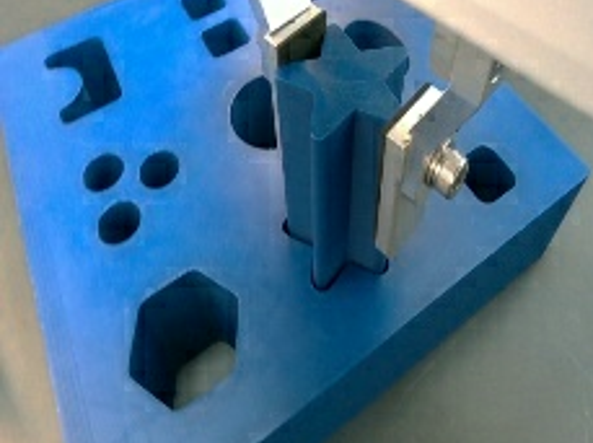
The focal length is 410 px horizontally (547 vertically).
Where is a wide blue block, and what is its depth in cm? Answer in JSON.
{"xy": [154, 234], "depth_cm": 17.3}
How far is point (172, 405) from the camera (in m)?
0.19
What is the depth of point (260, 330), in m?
0.15
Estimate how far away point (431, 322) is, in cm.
16.7
